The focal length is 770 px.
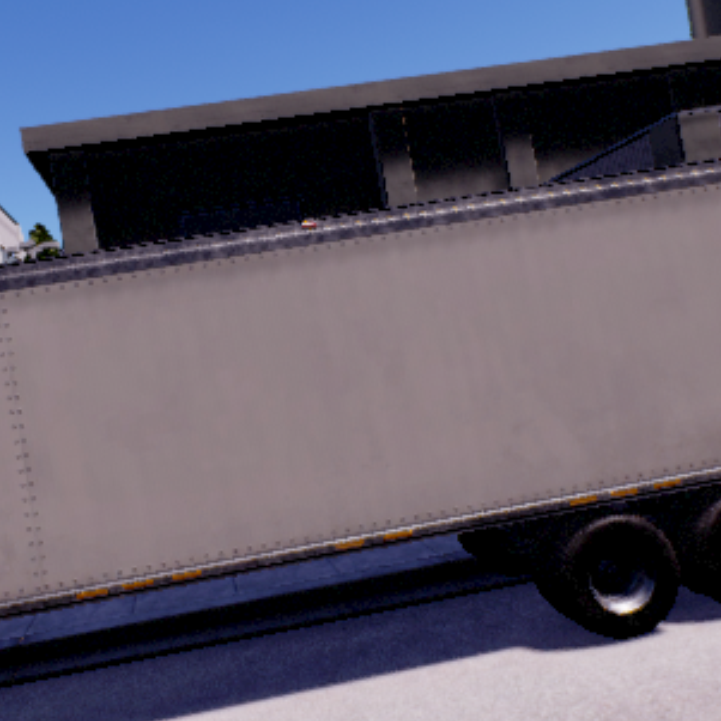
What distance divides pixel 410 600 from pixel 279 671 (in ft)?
6.40

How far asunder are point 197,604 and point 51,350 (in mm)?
4015

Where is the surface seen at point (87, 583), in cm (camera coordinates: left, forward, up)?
(225, 606, -182)

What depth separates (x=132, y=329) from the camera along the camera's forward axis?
6188 mm

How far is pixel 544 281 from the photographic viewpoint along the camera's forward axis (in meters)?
7.05

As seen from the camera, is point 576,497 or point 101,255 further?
point 576,497

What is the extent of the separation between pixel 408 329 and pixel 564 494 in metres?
1.98

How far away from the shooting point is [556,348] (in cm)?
705

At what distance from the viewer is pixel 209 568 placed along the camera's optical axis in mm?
6268

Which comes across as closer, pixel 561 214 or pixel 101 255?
pixel 101 255

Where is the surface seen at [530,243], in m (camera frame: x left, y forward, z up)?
(-1.44, 7.02, 1.04)

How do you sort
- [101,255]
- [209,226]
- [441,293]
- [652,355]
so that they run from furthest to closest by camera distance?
[209,226] → [652,355] → [441,293] → [101,255]

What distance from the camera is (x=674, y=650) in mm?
6887

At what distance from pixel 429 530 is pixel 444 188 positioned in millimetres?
19423

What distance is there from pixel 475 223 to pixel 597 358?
1602 millimetres

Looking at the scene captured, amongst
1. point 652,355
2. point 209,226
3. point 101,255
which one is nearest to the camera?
point 101,255

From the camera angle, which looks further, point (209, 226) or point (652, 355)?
point (209, 226)

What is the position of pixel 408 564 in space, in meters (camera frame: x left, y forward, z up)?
(-0.50, 9.32, -2.40)

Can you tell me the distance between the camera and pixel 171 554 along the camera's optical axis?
6222mm

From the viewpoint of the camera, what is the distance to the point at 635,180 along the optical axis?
7313mm

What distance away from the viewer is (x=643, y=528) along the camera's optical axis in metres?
7.18

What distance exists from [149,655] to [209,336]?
3.87 metres

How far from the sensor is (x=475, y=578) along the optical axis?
9.19 meters
